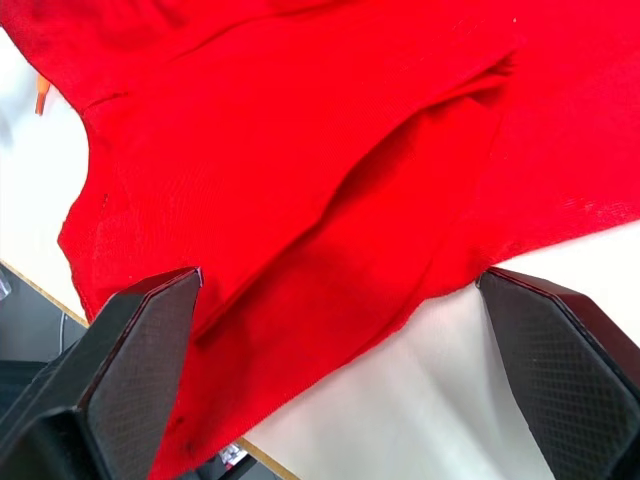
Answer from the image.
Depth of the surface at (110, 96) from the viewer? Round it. 15 cm
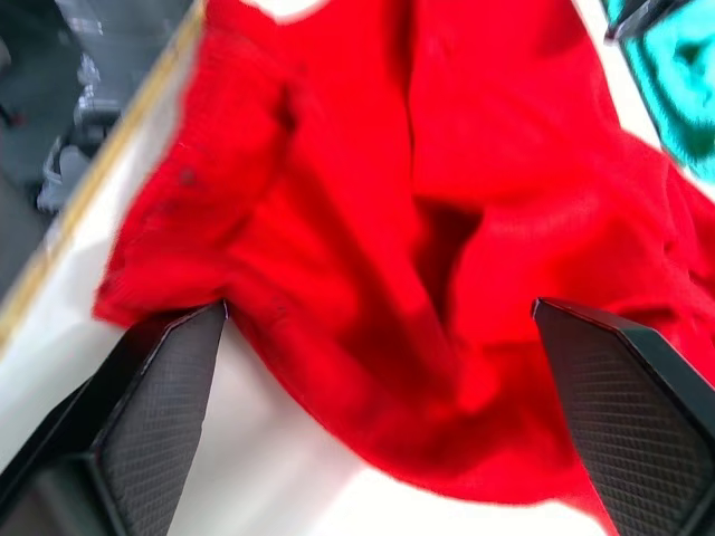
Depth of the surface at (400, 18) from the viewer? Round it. 15 cm
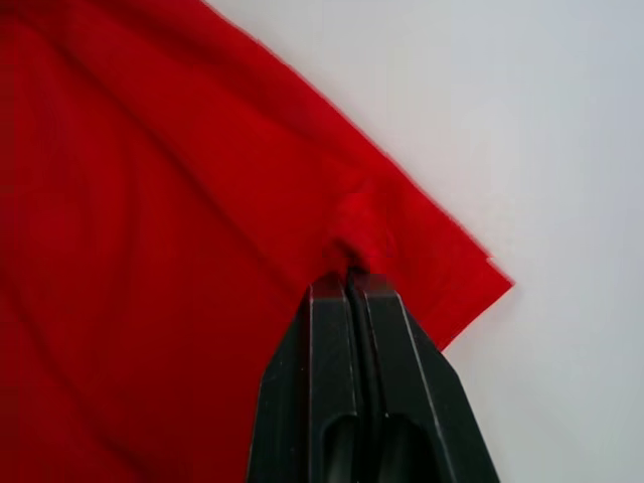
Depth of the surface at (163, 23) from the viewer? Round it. 16 cm
